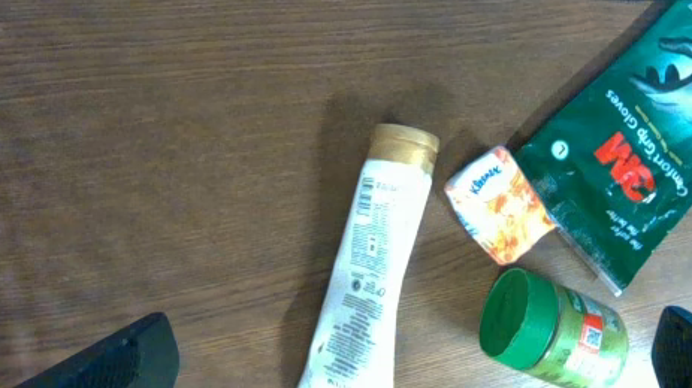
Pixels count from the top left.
Is the green ribbed cap at pixel (522, 309) lost if only the left half of the frame is kept? Return JSON.

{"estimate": "yes"}

Were this image turned on its side counterclockwise, would the tan cap at pixel (402, 144) be shown above or below the green ribbed cap at pixel (522, 309)? Return JSON.

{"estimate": "below"}

If you rotated this photo by 180 degrees, would the tan cap at pixel (402, 144) be the lower of the two, compared with the green ribbed cap at pixel (522, 309)? Return JSON.

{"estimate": "yes"}

